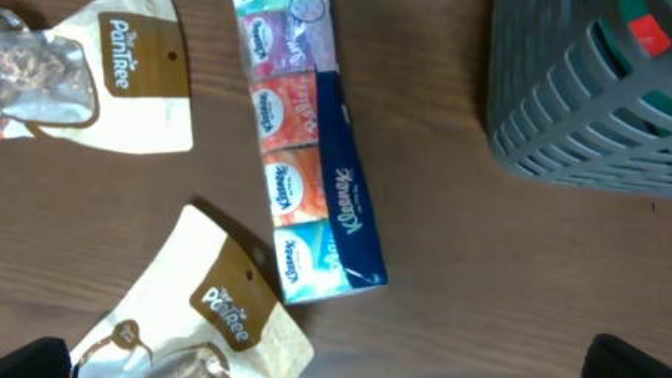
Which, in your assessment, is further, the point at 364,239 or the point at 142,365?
the point at 142,365

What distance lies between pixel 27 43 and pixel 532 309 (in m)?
0.44

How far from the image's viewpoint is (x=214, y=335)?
1.115 ft

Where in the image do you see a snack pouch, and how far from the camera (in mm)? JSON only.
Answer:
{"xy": [191, 359], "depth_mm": 335}

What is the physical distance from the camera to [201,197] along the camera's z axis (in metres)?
0.39

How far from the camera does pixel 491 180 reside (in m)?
0.40

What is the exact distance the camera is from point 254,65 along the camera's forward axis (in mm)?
351

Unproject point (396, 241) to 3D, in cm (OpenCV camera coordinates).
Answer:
(4.8, 4.2, 38.9)

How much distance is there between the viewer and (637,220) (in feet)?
1.31

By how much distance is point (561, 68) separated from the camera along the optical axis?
22.9 cm

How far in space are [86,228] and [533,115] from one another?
13.49 inches

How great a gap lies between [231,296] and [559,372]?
10.12 inches

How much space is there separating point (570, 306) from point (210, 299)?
0.28 m

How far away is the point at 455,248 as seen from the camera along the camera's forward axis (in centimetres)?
39.0

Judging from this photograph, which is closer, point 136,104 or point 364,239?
point 364,239

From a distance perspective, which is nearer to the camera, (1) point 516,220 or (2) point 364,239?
(2) point 364,239

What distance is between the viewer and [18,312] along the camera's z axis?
367mm

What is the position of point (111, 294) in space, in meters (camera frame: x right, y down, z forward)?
(-0.182, 0.086, 0.373)
